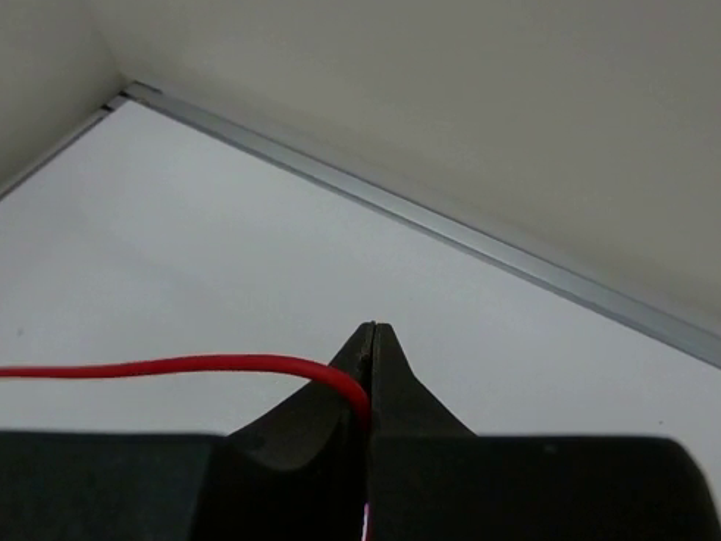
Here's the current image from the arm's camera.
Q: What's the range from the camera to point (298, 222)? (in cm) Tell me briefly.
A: The estimated depth of point (298, 222) from the camera is 58.8 cm.
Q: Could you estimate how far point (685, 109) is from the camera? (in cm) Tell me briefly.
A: The camera sees point (685, 109) at a depth of 34.3 cm.
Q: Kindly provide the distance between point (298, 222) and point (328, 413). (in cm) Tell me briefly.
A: The distance separating point (298, 222) and point (328, 413) is roughly 50.9 cm.
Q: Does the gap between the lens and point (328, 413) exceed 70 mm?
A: Yes.
